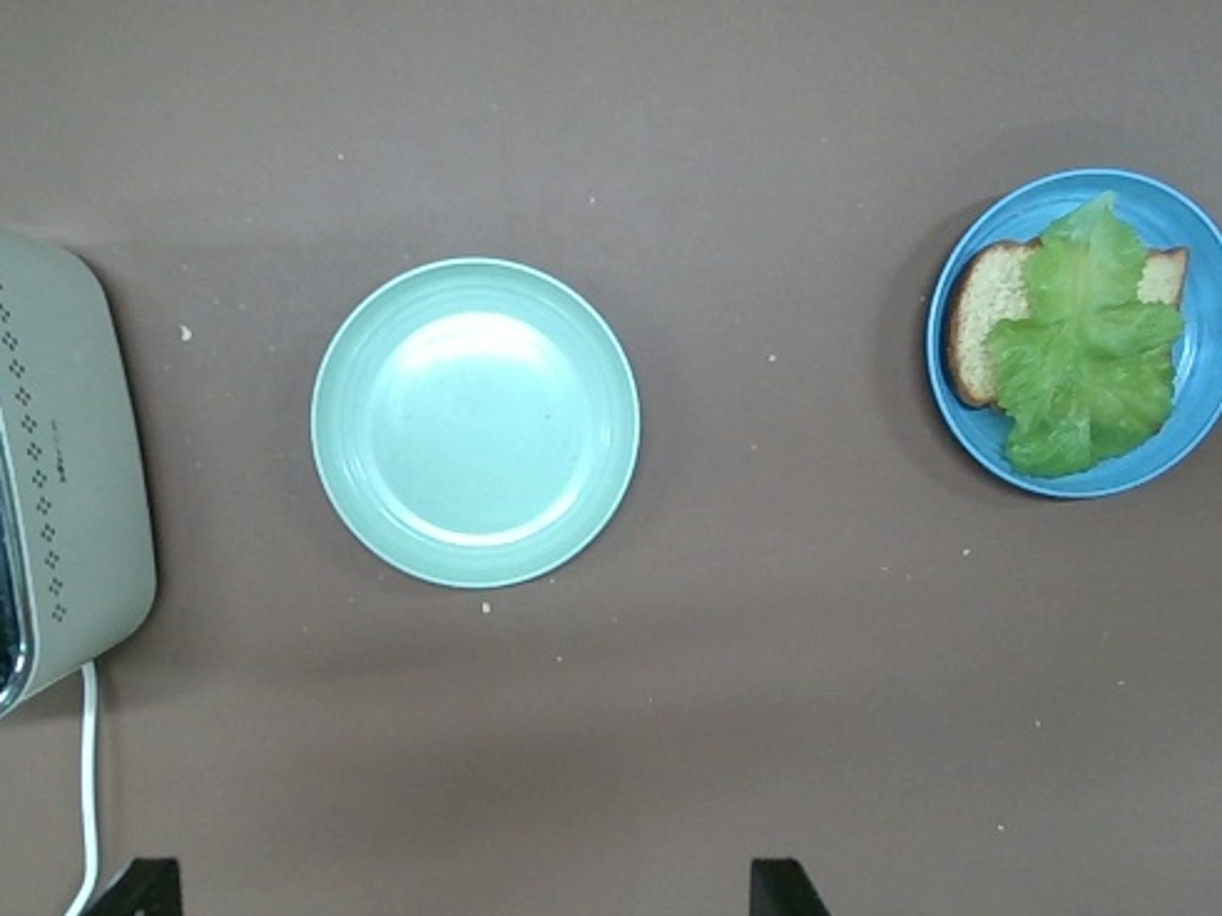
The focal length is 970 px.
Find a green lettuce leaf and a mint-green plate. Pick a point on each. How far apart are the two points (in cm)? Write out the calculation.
Green lettuce leaf: pixel (1083, 367), depth ≈ 57.8 cm
Mint-green plate: pixel (476, 397), depth ≈ 60.1 cm
Offset across the image ≈ 36.8 cm
Depth offset = 60.1 - 57.8 = 2.3 cm
Total distance = √(offset across the image² + depth offset²) = √(36.8² + 2.3²) = 36.9 cm
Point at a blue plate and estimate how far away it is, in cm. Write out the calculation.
Position in the image: (1166, 217)
Edges: (1086, 170), (1086, 496)
Span in the image = 496 - 170 = 326 px
Physical span ≈ 20.1 cm
Depth = focal length × physical span / span in the image = 970 × 20.1 / 326 = 59.8 cm
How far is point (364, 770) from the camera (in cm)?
63.8
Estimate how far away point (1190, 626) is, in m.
0.639
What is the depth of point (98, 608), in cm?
51.7
